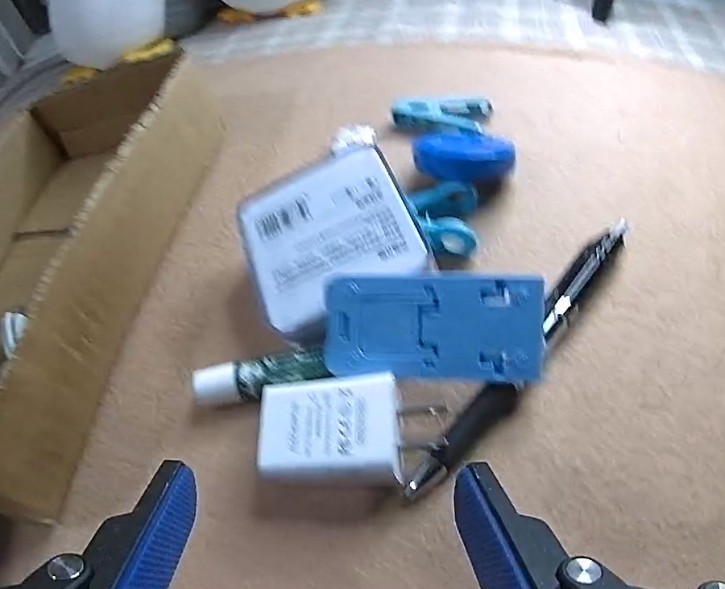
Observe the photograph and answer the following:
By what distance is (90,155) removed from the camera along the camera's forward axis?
328 millimetres

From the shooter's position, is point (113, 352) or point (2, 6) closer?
point (113, 352)

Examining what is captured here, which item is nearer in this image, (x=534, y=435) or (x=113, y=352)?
(x=534, y=435)

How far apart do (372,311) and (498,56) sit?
230 mm

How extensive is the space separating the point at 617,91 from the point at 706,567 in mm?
264

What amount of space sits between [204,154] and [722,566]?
32.0 centimetres

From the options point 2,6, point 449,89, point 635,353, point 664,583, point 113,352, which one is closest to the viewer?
point 664,583

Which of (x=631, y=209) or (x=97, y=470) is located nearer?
(x=97, y=470)

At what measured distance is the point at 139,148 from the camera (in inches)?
8.28

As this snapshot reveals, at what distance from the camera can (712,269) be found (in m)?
0.187

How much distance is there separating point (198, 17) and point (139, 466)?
43.4 cm

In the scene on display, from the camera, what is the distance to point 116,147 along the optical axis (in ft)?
1.051

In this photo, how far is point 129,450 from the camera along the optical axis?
0.627 feet

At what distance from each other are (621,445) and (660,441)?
0.016 metres

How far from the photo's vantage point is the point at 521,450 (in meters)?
0.164

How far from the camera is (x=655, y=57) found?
0.286 meters

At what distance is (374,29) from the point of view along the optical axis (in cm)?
35.6

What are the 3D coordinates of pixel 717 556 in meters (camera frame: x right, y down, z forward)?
(0.129, 0.087, 0.125)

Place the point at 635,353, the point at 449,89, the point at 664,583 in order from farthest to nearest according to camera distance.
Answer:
the point at 449,89 → the point at 635,353 → the point at 664,583

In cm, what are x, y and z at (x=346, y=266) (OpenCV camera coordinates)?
(-0.6, -1.1, 18.6)

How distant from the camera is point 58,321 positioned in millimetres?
171

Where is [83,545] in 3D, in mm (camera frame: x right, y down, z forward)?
(-119, 106, 168)

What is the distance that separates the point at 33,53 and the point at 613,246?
31.14 inches
